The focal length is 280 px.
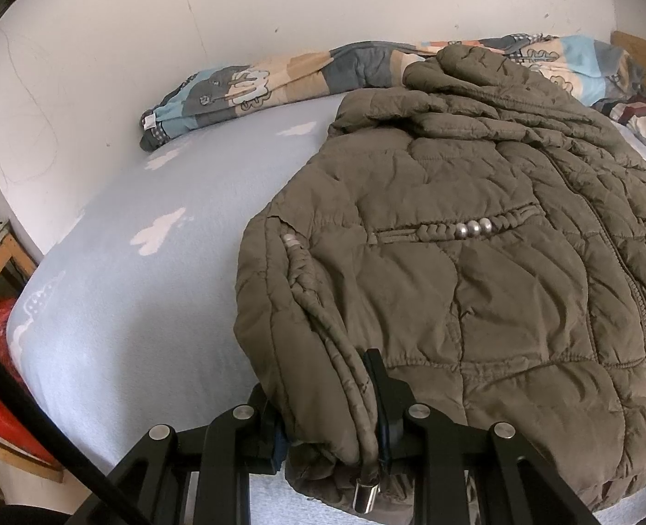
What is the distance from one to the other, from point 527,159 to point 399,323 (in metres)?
0.224

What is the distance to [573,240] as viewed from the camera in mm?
136

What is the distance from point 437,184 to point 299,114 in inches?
18.35

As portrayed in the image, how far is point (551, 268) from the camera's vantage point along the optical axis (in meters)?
0.128

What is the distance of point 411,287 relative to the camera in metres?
0.144

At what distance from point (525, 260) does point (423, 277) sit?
0.067 metres

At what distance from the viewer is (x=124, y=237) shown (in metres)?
0.341

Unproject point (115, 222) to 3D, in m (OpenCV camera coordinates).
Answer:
(-0.356, -0.076, 0.390)

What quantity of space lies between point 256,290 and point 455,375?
0.098 metres

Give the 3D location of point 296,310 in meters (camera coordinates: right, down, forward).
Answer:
(-0.010, 0.018, 0.106)

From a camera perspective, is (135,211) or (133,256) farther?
(135,211)

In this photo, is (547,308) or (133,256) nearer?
(547,308)

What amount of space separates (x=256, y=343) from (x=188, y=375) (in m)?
0.116

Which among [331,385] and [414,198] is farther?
[414,198]

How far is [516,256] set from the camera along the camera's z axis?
0.467 ft

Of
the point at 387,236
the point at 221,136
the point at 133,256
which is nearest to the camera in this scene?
the point at 387,236

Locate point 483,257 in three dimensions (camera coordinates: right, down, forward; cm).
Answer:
(9.5, -0.4, 14.9)

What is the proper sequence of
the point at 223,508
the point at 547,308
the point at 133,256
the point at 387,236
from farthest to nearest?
the point at 133,256, the point at 387,236, the point at 547,308, the point at 223,508

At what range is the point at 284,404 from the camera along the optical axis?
0.264 ft

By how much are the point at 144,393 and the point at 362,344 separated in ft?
0.556

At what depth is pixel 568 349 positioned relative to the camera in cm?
10.1

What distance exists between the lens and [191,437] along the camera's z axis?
0.065m

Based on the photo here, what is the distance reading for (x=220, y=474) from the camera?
4.9 cm
